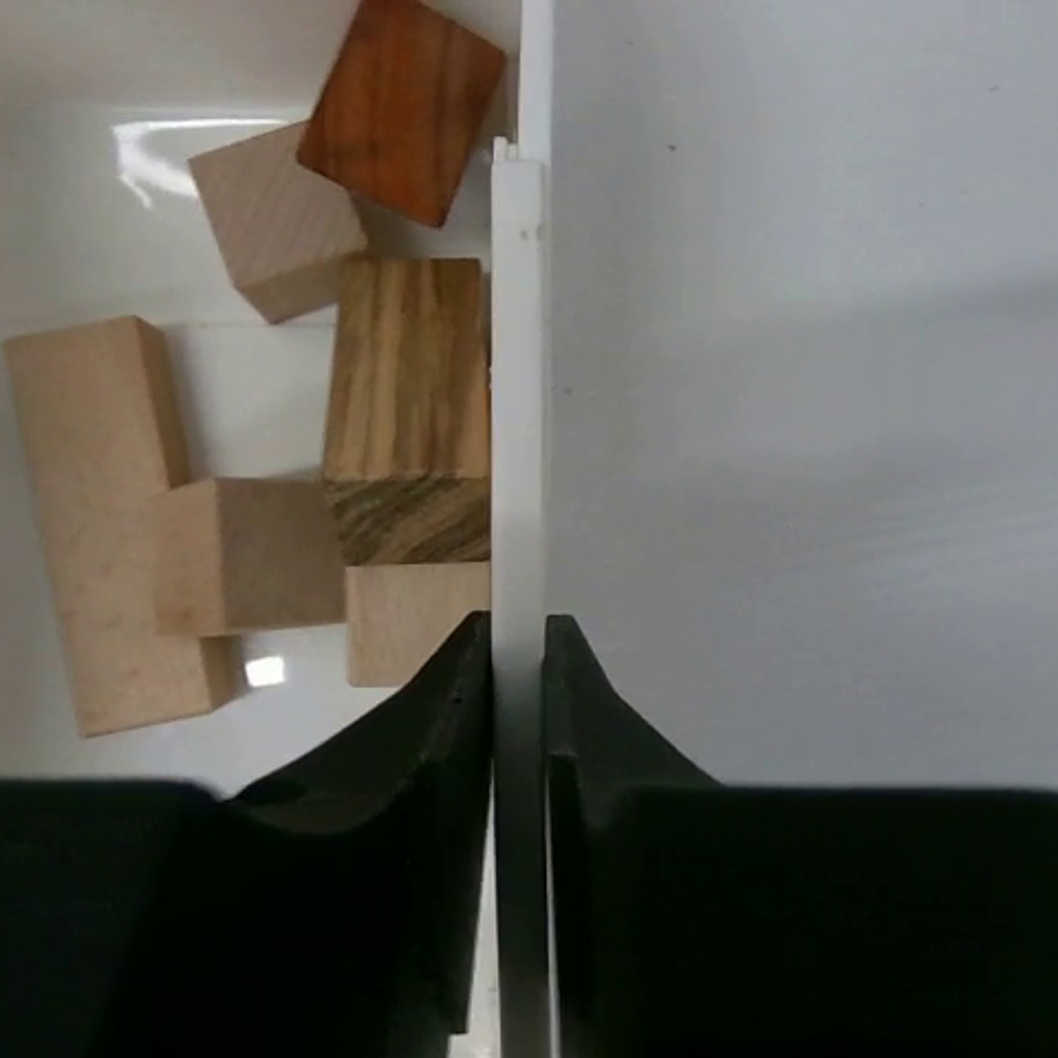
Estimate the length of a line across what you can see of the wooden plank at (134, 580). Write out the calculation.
True size ≈ 9.4 cm
Endpoints: (83, 326), (162, 719)
Size in the image = √((162 − 83)² + (719 − 326)²) = 401 px
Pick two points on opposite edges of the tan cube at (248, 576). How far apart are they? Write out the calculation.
True size ≈ 3.4 cm
Endpoints: (245, 478), (250, 632)
Size in the image = √((250 − 245)² + (632 − 478)²) = 154 px
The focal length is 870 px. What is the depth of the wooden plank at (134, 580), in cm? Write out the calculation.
Distance = focal length × true size / size in the image = 870 × 9.4 / 401 = 20.4 cm
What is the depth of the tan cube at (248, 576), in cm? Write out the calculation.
Distance = focal length × true size / size in the image = 870 × 3.4 / 154 = 19.2 cm
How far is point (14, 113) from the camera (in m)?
0.21
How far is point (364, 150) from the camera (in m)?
0.18
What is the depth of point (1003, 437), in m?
0.22
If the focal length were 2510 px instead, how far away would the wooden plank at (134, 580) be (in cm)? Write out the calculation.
Distance = focal length × true size / size in the image = 2510 × 9.4 / 401 = 58.8 cm
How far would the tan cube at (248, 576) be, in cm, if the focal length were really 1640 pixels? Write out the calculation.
Distance = focal length × true size / size in the image = 1640 × 3.4 / 154 = 36.2 cm
